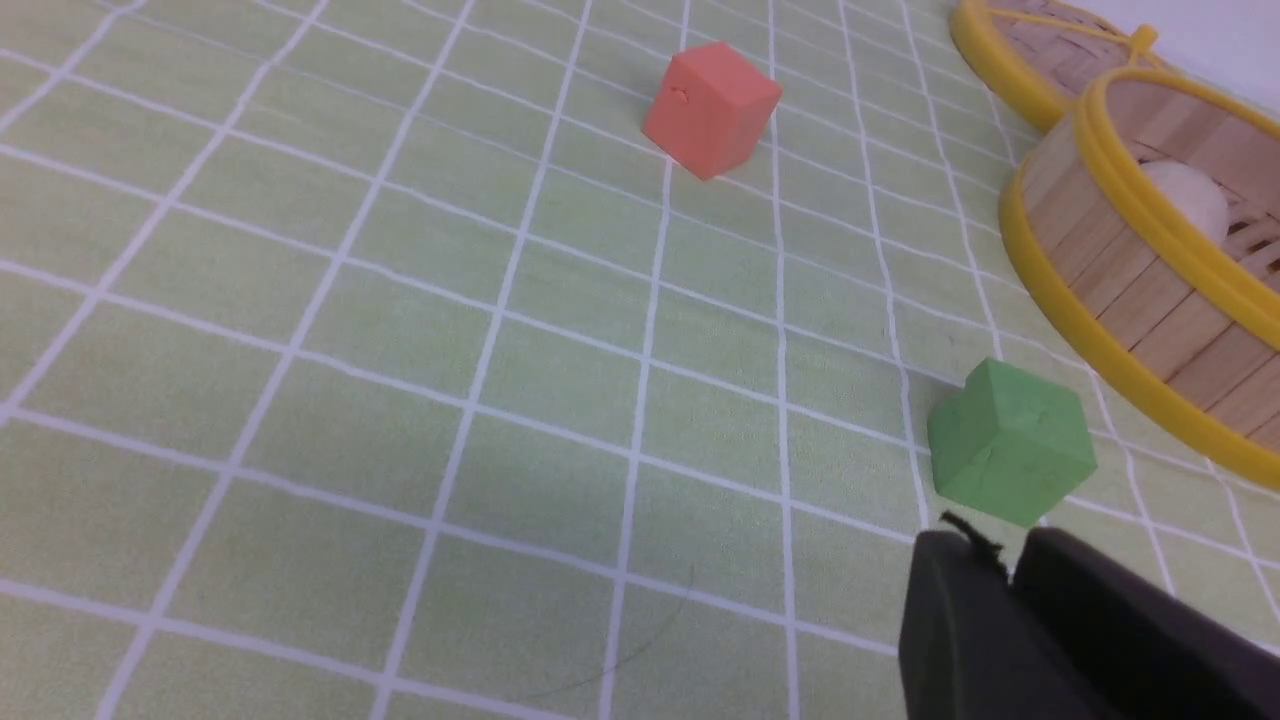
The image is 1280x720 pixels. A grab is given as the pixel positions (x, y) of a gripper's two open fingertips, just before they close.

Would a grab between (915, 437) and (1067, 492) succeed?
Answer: Yes

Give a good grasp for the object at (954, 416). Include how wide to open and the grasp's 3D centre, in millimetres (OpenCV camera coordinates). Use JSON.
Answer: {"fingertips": [[905, 360], [1087, 565]], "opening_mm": 88, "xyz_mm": [116, 29, 305]}

